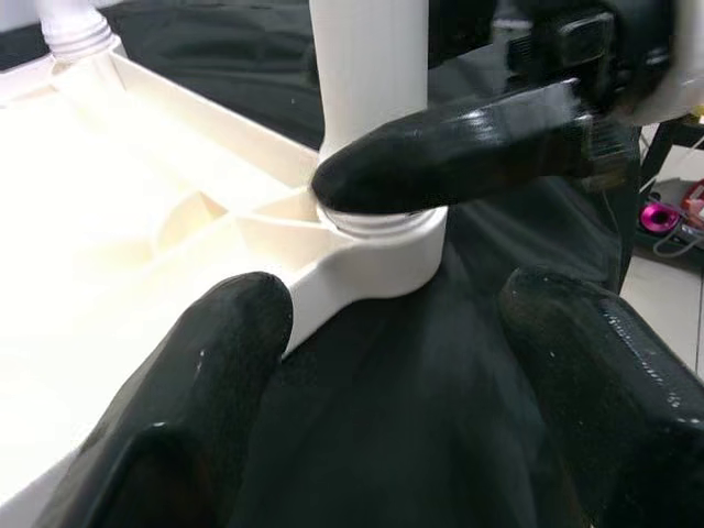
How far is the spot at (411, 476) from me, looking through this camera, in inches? Estimated at 6.3 inches.
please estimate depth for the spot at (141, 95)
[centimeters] The spot at (141, 95) sits about 31.5 centimeters away.
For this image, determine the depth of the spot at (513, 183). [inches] The camera is 4.4 inches from the spot at (513, 183).
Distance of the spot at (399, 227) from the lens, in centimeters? Roughly 16.2 centimeters from the viewpoint.
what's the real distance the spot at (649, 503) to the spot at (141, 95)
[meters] It's about 0.352 meters.
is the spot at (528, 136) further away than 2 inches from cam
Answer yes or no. Yes.
